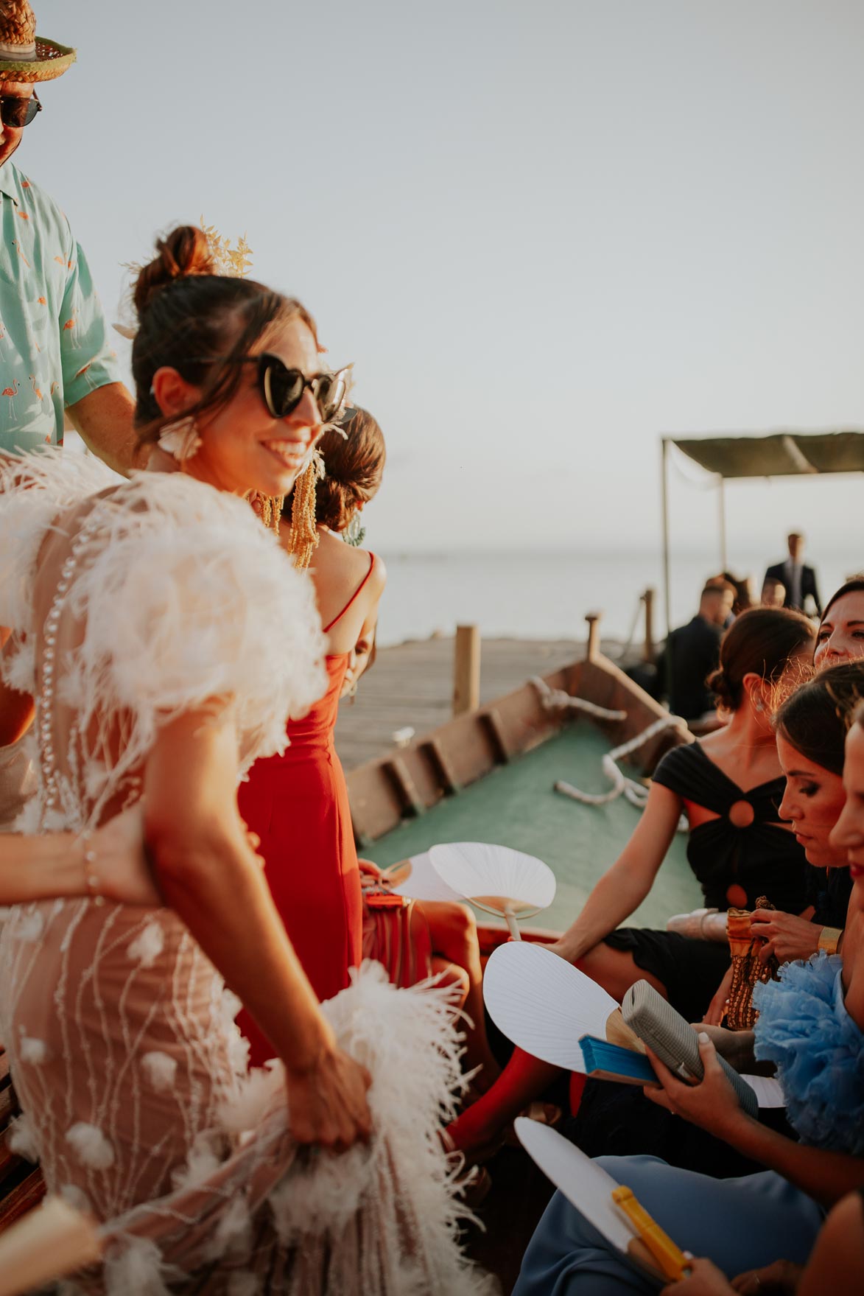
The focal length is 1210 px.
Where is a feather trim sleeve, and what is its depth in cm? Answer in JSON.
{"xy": [192, 616], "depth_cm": 113.8}
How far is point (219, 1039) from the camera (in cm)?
122.5
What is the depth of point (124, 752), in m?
1.166
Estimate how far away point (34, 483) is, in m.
1.363
